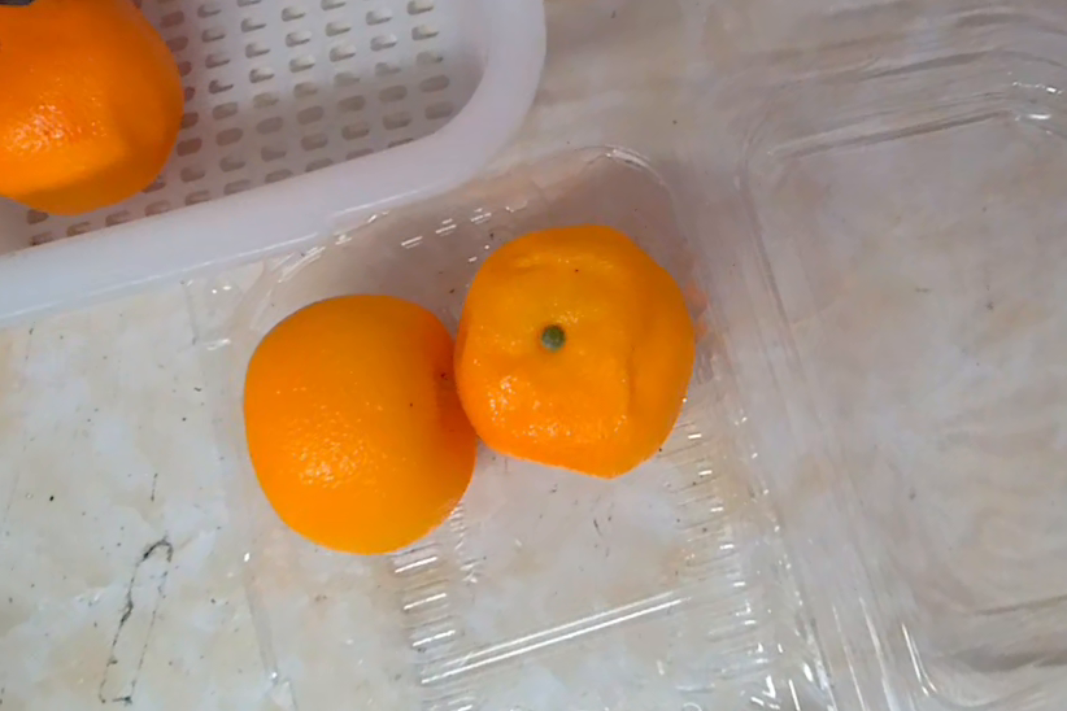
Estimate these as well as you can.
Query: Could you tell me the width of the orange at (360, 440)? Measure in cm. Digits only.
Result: 6.2
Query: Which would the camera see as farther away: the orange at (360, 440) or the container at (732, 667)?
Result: container
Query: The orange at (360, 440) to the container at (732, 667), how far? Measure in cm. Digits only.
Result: 14.5
